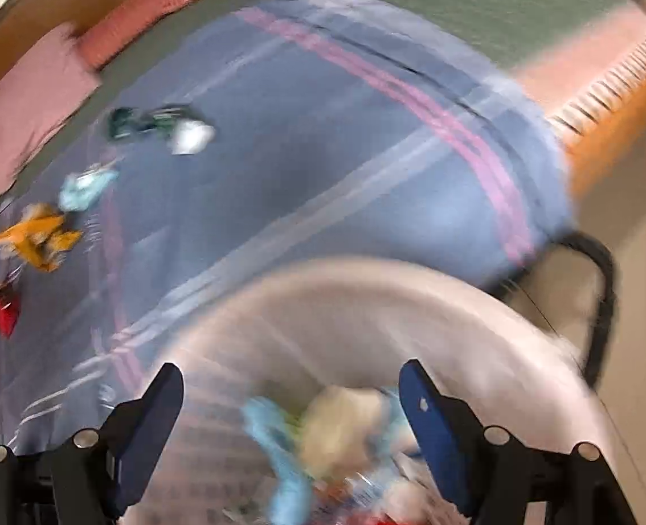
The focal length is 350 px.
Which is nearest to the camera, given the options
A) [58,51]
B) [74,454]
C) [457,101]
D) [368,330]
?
[74,454]

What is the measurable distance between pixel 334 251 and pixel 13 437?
0.47 m

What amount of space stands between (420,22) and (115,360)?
0.50 meters

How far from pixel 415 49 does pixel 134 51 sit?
33.46 inches

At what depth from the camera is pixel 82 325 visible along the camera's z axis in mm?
303

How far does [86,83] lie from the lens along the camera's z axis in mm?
719

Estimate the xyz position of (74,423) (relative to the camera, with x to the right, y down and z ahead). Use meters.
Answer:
(-0.239, 0.156, 0.251)

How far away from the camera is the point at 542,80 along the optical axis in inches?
10.15

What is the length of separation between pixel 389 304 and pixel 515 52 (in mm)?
317

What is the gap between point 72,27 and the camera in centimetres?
74.1

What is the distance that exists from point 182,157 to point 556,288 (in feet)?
1.93

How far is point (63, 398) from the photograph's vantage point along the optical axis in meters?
0.27

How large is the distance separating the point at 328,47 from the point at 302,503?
47.0cm

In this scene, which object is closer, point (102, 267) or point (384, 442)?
point (384, 442)

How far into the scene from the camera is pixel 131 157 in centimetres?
42.0

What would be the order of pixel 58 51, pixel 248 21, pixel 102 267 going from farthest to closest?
pixel 58 51 > pixel 248 21 > pixel 102 267

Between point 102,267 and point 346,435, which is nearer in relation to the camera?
point 346,435

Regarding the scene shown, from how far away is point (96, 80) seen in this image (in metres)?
0.73

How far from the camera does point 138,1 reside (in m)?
0.76

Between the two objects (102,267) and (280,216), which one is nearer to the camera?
(280,216)

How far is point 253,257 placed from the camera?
0.871 ft

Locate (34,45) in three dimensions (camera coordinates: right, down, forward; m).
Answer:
(-0.952, -0.766, 0.703)

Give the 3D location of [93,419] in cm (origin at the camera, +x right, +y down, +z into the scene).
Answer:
(-21.0, 14.5, 24.9)
